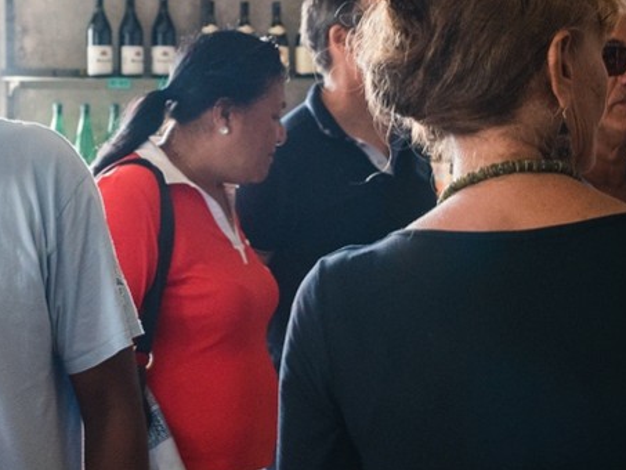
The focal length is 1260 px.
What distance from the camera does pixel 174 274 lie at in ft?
7.86

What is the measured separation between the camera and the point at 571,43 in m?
1.20

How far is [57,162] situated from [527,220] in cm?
69

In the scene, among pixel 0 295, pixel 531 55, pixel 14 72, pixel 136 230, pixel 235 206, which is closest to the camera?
pixel 531 55

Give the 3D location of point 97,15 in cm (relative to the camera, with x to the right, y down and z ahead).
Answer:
(-96, -98, 554)

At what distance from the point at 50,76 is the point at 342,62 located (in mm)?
2767

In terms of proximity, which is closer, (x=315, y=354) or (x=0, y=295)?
(x=315, y=354)

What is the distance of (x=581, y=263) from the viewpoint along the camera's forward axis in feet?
3.67

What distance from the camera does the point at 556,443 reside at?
113 cm

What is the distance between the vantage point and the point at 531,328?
44.0 inches

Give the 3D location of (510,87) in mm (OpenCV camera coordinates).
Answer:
(181, -136, 1183)

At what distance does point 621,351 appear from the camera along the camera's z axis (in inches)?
43.7

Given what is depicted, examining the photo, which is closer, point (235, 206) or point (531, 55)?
point (531, 55)

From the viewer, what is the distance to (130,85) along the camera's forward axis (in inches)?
210

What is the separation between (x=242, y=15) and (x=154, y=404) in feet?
12.0

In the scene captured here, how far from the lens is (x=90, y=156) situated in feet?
17.8

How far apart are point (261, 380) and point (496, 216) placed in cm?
140

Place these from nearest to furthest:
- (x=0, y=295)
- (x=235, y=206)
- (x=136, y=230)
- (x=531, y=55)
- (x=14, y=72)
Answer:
(x=531, y=55) → (x=0, y=295) → (x=136, y=230) → (x=235, y=206) → (x=14, y=72)

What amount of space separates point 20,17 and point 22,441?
420 cm

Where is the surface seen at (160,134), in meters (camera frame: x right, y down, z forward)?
(-0.32, -0.21, 2.63)

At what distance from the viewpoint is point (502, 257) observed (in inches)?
44.6

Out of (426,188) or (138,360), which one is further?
(426,188)

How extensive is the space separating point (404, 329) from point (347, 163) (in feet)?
5.19
